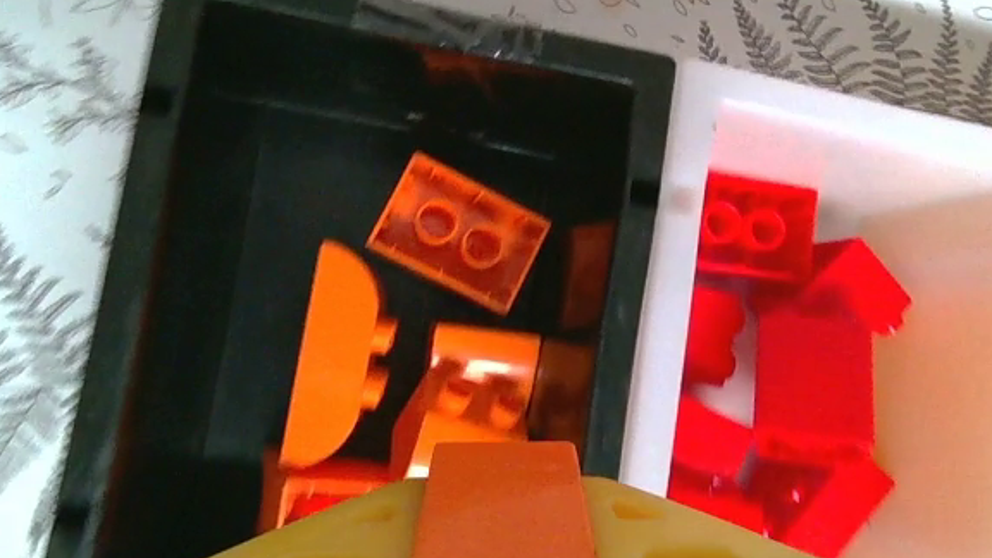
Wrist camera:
Give me the longest visible dimension of the orange lego at (446,228). Round it. Write numbers in words.
Five centimetres.
Determine the physical width of the orange lego at (446,228). Round it. Write numbers in words.
Three centimetres.
